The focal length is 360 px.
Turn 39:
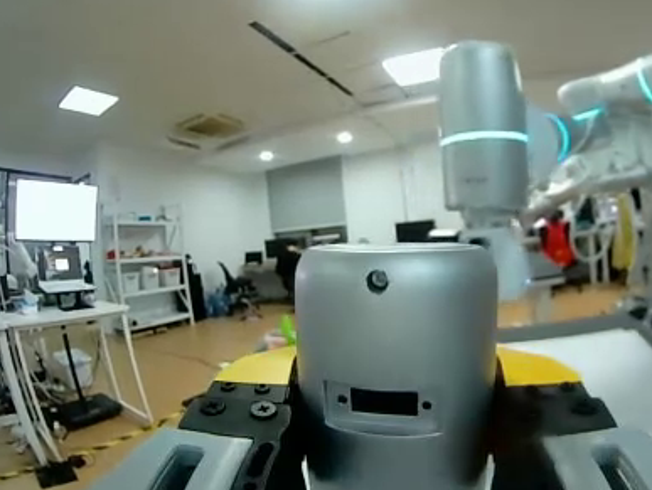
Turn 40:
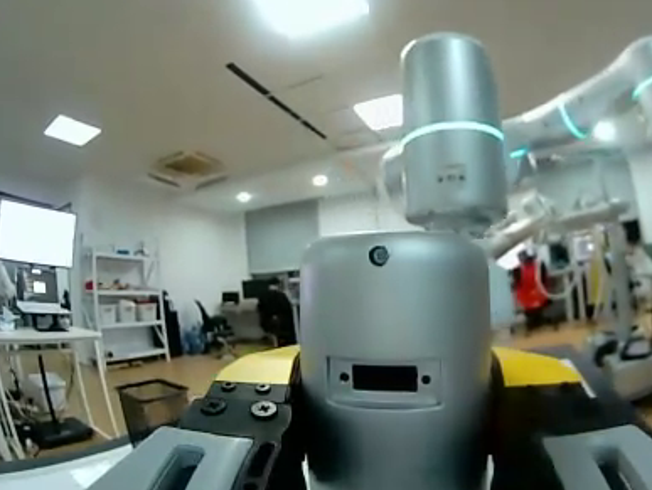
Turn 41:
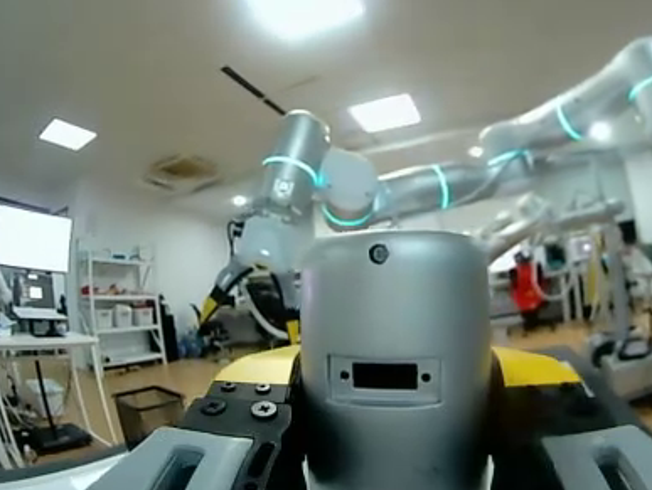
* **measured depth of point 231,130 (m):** 3.5
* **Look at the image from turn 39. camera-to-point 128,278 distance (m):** 4.1
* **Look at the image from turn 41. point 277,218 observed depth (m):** 0.6
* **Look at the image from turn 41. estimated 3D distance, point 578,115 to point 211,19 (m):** 2.2
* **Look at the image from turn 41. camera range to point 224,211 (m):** 5.8
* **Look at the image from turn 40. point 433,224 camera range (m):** 0.3
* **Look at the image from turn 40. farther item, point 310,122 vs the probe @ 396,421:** point 310,122
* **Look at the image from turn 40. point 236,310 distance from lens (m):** 5.7
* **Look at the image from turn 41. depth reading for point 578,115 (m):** 0.5
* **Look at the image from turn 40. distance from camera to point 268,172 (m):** 4.9
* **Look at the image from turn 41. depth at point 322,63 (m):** 2.5
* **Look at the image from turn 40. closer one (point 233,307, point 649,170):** point 649,170
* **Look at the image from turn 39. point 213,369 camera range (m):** 2.9
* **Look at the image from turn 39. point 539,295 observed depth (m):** 1.4
